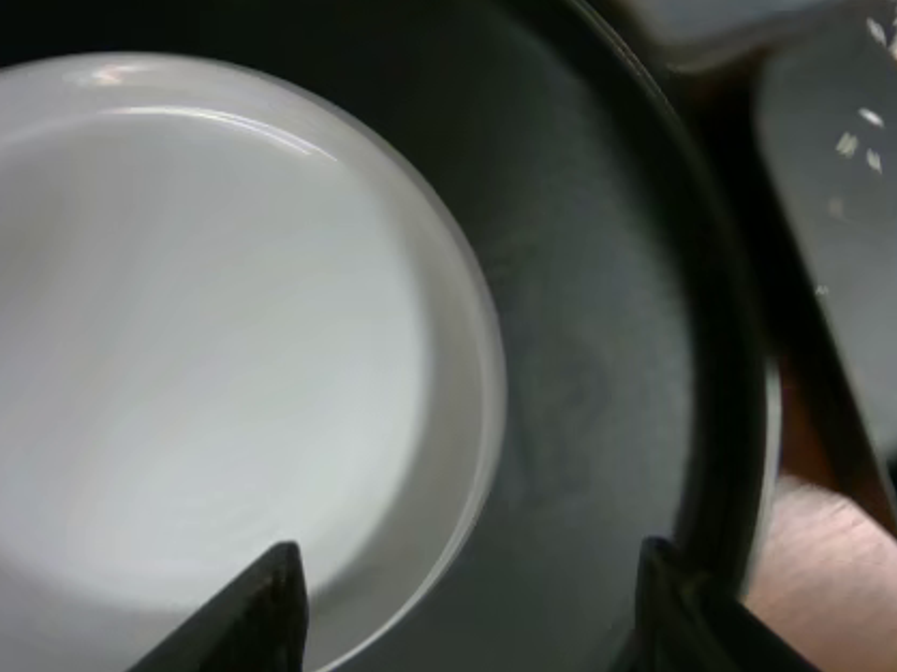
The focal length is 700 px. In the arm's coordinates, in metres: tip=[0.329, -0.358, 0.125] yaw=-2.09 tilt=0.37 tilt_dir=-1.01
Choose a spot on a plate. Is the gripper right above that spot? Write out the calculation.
Plate: pixel (146, 353)
Going straight down, the gripper lands at: (400, 384)
Gap right in the image ≈ -0.075 m
Gap up in the image ≈ 0.012 m
Image right, in the arm's axes = (cos(yaw), sin(yaw)) = (cos(-2.09), sin(-2.09)) = (-0.496, -0.868)
Image up, in the arm's axes = (-sin(yaw), cos(yaw)) = (0.868, -0.496)
Move = gap right × image right + gap up × image up = -0.075 × (-0.496, -0.868) + 0.012 × (0.868, -0.496) = (0.048, 0.059) m
New position = tip + move = (0.329, -0.358) + (0.048, 0.059) = (0.377, -0.299) m
Length of the move = √(0.048² + 0.059²) = 0.076 m
Lined up (within 0.02 m)? 0.076 ≥ 0.02, so no
